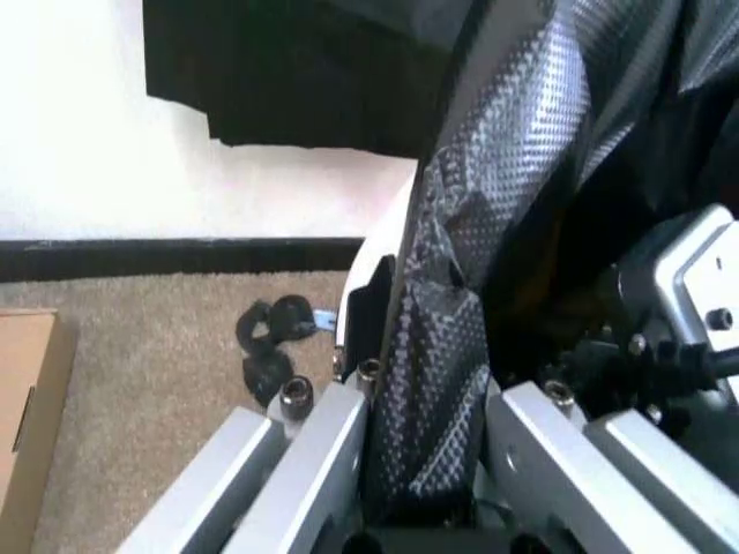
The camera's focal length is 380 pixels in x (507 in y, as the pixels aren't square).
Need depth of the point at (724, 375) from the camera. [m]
It's roughly 0.110 m from the lens.

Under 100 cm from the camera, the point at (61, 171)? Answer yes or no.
Yes

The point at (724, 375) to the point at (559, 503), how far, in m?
Roughly 0.085 m.

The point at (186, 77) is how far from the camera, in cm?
Maybe 31.7 cm.

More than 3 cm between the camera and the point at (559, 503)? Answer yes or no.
Yes

